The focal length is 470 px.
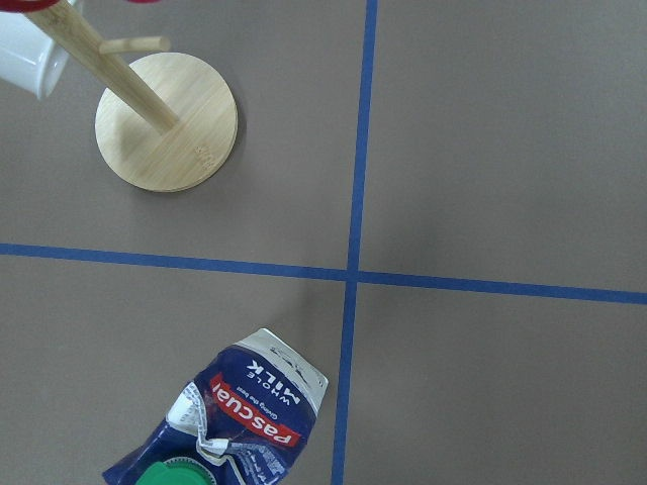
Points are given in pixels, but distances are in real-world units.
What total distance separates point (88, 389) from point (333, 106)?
32.8 cm

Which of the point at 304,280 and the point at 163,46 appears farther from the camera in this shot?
the point at 304,280

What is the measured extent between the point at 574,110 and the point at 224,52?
317 millimetres

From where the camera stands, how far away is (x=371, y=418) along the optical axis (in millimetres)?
395

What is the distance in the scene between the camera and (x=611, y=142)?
1.337 ft

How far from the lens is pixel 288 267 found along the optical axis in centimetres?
41.0

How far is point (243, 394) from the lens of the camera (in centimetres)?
25.1

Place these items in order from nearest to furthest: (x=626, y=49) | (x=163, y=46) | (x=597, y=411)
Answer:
1. (x=163, y=46)
2. (x=597, y=411)
3. (x=626, y=49)

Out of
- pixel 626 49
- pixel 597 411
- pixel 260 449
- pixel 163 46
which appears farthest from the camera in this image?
pixel 626 49

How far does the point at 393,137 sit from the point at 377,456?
0.273m

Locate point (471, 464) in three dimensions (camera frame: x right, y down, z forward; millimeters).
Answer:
(122, 181, 388)

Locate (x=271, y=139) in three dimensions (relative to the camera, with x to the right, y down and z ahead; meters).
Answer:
(-0.047, -0.094, 0.421)

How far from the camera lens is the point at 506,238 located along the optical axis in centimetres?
40.4

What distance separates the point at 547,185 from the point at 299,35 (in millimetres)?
258

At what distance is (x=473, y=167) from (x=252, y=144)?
0.197m

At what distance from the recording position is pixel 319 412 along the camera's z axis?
397 millimetres

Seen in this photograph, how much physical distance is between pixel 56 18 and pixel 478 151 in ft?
1.065

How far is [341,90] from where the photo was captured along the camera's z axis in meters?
0.423

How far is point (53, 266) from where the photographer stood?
16.52 inches

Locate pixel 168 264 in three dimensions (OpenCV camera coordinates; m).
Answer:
(-0.137, 0.017, 0.415)

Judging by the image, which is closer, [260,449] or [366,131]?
[260,449]

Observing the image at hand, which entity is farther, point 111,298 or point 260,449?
point 111,298

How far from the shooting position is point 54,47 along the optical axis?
29.3cm
